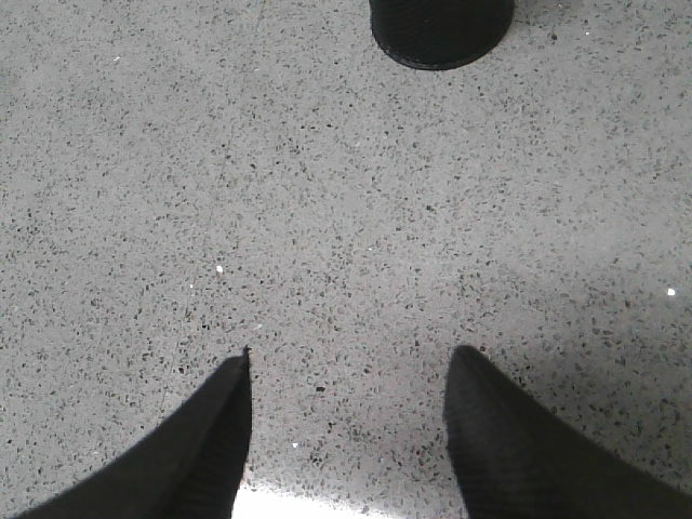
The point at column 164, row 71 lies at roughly 341 millimeters from the camera.
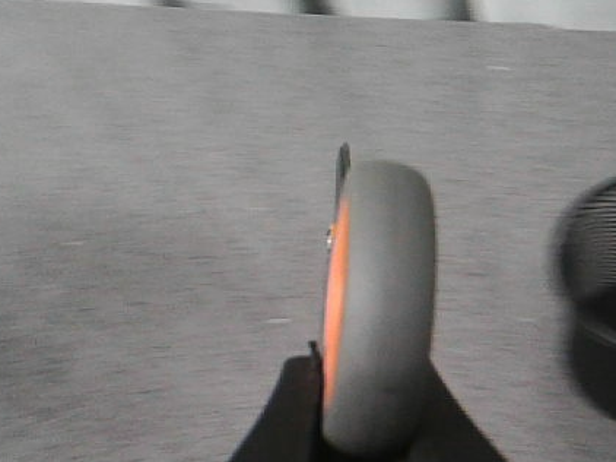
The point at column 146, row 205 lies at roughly 542 millimeters from the camera.
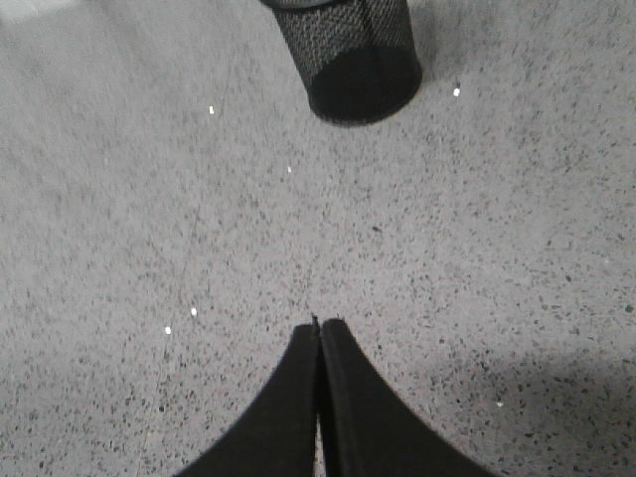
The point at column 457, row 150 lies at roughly 292 millimeters from the camera.
